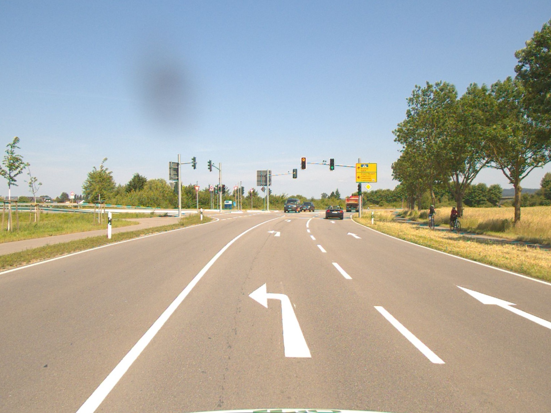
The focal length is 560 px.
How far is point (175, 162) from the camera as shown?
56.6m

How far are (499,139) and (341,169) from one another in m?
26.8

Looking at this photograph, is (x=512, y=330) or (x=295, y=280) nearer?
(x=512, y=330)

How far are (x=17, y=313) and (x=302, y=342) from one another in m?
4.04

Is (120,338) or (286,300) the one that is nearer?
(120,338)

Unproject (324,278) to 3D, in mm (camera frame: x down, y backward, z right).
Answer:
(1398, -11265, 988)

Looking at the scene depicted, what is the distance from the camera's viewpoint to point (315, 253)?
1685 centimetres

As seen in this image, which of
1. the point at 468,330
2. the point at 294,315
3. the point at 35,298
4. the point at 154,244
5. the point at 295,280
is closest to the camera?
the point at 468,330

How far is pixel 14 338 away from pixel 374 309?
4.79 metres

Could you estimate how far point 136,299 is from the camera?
859cm

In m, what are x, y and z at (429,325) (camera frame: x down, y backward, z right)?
(1.43, -7.08, 1.95)

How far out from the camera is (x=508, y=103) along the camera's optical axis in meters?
35.0

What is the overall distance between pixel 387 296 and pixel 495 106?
3030 centimetres

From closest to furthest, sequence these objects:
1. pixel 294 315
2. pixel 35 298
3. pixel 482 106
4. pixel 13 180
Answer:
1. pixel 294 315
2. pixel 35 298
3. pixel 13 180
4. pixel 482 106

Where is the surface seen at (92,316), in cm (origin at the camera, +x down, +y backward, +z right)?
(139, -732, -242)

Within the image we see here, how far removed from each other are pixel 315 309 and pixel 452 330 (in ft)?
6.67

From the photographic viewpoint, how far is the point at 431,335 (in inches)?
261

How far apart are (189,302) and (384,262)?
758cm

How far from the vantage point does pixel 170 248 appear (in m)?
17.9

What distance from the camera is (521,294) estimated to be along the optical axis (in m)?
9.74

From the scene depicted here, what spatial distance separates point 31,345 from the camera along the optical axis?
588 cm

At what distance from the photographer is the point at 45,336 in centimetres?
624
